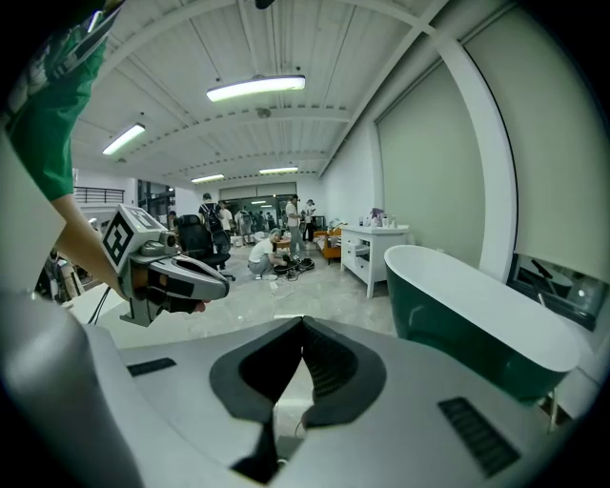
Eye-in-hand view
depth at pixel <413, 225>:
60.0 in
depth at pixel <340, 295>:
65.1 in
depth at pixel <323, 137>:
116.0 in
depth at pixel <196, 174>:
151.8 in
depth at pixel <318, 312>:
54.0 in
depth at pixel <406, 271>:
37.7 in
